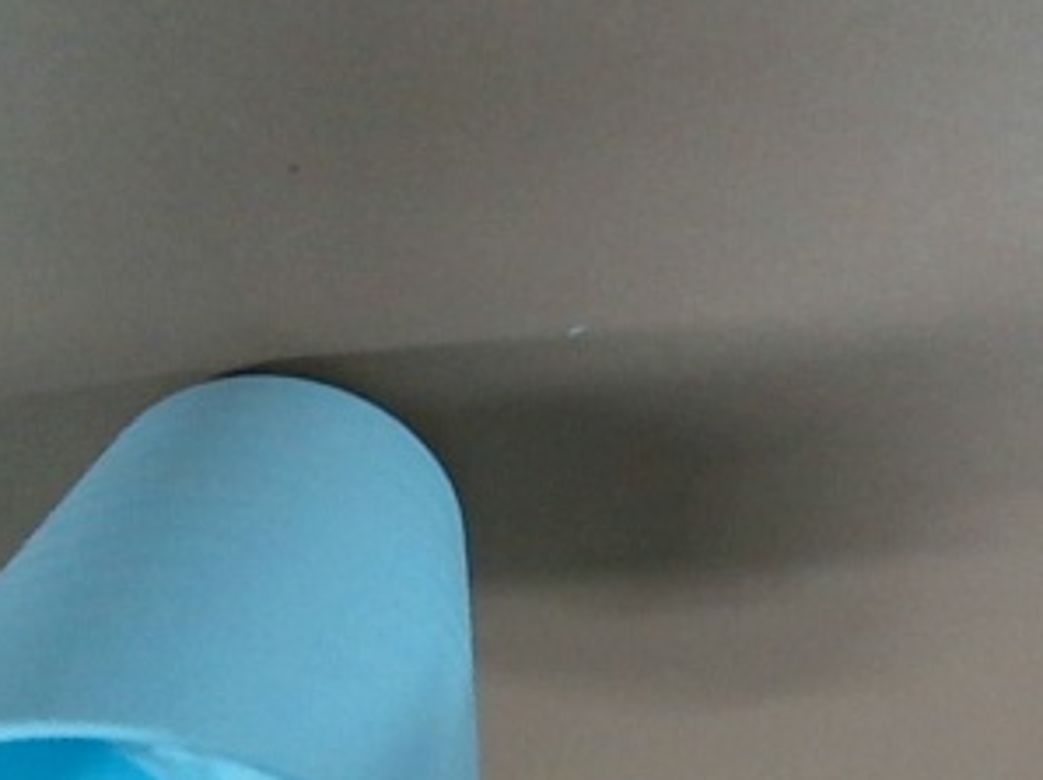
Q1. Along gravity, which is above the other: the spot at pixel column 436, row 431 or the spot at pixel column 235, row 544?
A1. The spot at pixel column 235, row 544.

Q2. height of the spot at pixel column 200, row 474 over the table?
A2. Approximately 3.0 centimeters.

